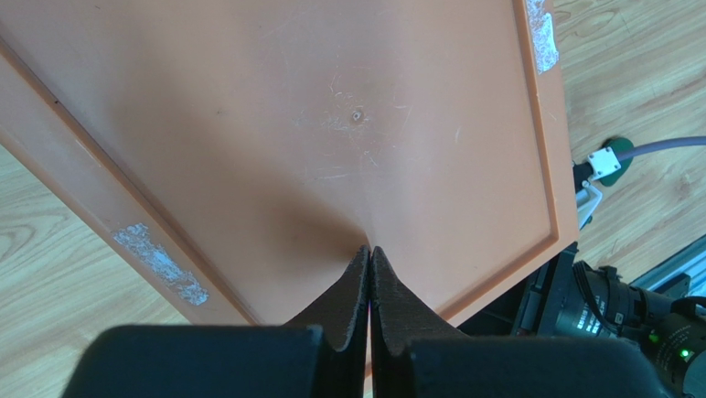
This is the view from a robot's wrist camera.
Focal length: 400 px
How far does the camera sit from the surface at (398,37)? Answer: 0.128 m
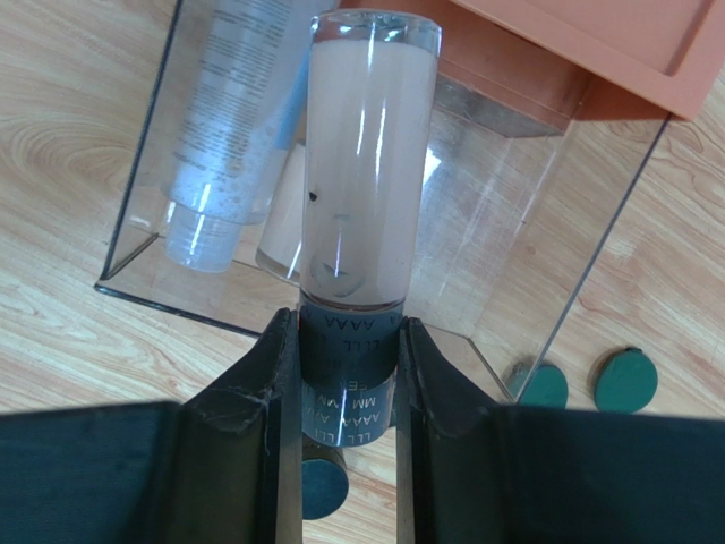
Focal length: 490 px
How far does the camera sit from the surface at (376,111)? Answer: 0.105 m
